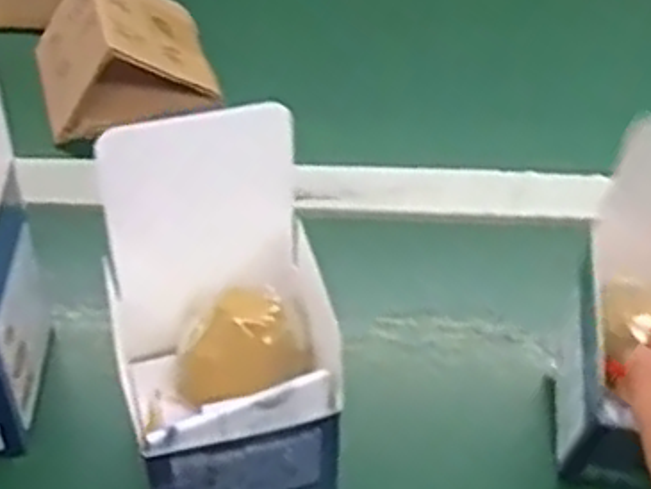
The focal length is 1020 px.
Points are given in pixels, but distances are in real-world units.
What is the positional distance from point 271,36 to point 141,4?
13.6 centimetres

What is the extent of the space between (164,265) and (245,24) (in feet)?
1.306

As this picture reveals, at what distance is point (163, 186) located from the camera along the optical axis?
16.40 inches

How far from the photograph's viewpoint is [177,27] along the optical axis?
0.713m

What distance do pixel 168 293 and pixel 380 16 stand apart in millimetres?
408

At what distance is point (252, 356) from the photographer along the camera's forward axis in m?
0.443

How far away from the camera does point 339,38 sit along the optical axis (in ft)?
2.624

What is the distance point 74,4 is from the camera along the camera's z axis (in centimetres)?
67.4

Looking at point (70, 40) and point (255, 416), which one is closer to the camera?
point (255, 416)

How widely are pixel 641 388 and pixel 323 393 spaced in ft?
0.400

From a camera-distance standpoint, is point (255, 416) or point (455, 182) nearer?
point (255, 416)

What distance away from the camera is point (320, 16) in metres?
0.801

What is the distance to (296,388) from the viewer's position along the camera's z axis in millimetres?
414

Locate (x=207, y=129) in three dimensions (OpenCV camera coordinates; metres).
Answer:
(-0.047, -0.046, 0.403)

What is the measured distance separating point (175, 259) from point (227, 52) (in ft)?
1.269

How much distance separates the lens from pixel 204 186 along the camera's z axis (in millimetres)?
423

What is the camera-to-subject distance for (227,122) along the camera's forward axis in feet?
1.326

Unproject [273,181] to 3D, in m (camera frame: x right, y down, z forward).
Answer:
(-0.022, -0.027, 0.434)

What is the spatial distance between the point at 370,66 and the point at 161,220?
1.323 ft

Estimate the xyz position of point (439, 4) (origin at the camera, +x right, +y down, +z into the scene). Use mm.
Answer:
(89, -187, 789)
